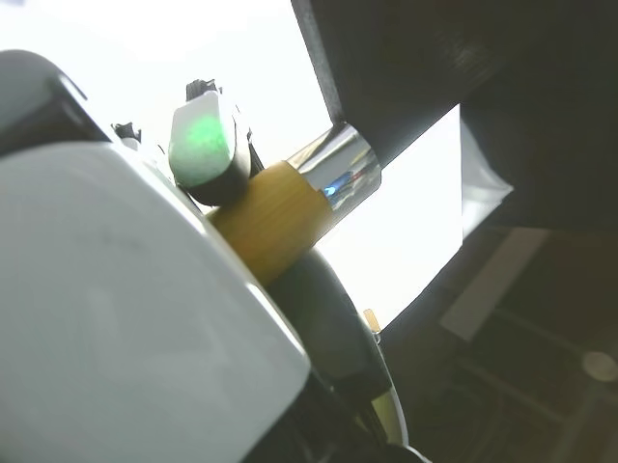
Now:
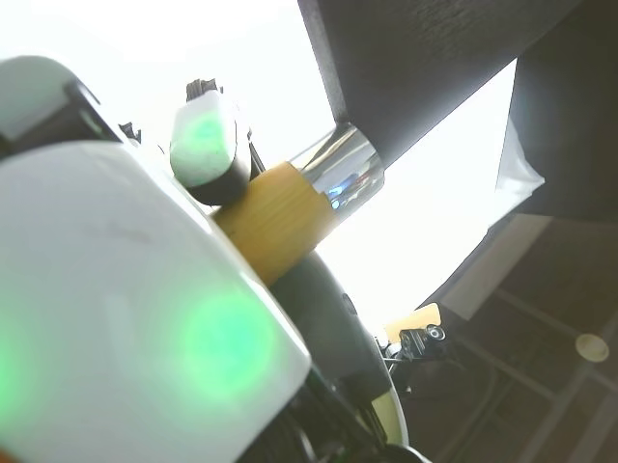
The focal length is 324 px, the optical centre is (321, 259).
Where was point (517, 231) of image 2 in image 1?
[512, 249]
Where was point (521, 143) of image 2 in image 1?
[483, 151]
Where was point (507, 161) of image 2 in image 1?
[469, 171]
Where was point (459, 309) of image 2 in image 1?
[457, 329]
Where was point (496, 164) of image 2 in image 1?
[458, 173]
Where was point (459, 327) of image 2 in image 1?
[459, 349]
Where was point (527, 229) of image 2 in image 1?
[523, 245]
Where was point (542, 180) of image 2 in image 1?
[510, 188]
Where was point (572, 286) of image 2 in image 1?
[573, 303]
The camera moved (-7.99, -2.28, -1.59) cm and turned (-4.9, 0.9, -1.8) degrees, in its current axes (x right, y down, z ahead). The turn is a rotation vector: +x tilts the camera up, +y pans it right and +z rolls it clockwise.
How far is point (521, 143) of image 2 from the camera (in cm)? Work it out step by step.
In image 1: (483, 151)
Lens distortion: too large to triangulate
Depth by eye: about 59.9 cm
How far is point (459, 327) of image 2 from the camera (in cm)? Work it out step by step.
In image 1: (459, 349)
Lens distortion: small
With the camera's turn undone = (459, 349) rotated by (4.9, -0.9, 1.8) degrees = (448, 323)
Shift in x = 448 - 459 = -11 px
Pixels from centre = 448 - 321 = 127 px
Depth = (focal length * move right - pixels from centre * move ahead) / shift = (324 * (-7.99) - 127 * (-1.59)) / (-11) = (-2588.76 - (-201.93)) / (-11) = -2386.83 / (-11) = 217.0 cm
